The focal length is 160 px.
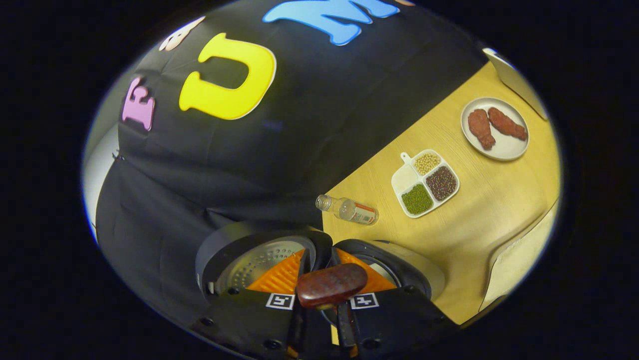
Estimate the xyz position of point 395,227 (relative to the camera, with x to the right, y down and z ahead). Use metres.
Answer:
(0.195, 0.132, 0.374)

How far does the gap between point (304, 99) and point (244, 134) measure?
218mm

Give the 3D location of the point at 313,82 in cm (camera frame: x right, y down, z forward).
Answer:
(-2.1, -29.7, 33.9)

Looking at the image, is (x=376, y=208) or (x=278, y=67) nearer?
(x=278, y=67)

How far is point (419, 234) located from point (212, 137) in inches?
27.58

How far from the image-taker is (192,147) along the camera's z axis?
0.448 metres

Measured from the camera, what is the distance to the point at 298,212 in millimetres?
741

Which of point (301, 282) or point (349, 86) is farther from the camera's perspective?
point (349, 86)

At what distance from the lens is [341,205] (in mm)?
369

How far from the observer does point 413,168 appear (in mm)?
365

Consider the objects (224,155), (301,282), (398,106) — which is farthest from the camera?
(224,155)

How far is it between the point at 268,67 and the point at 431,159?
494 mm

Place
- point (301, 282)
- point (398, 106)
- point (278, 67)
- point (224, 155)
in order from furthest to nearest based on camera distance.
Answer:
1. point (224, 155)
2. point (398, 106)
3. point (278, 67)
4. point (301, 282)

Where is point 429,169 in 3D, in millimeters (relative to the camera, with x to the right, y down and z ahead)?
(266, -39, 327)

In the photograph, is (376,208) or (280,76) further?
(376,208)

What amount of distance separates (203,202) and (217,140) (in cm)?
41.4

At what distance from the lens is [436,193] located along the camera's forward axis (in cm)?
29.2

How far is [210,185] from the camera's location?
0.580m

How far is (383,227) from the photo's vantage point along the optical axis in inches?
16.03

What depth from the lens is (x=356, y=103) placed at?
0.392 metres

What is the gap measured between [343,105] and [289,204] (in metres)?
0.507

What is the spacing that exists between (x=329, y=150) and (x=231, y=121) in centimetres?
33.7

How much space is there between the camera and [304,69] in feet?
1.005
